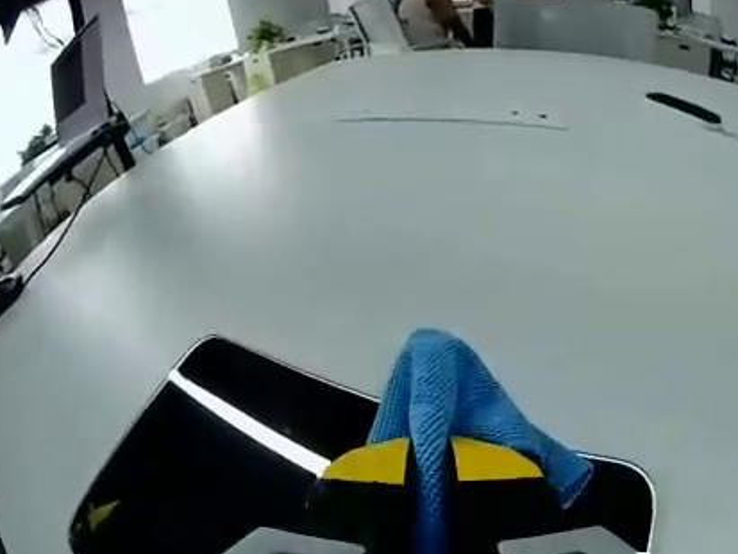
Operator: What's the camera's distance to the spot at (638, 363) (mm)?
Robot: 128
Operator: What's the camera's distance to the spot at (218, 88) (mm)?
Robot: 4018
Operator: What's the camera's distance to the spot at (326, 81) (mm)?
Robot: 768
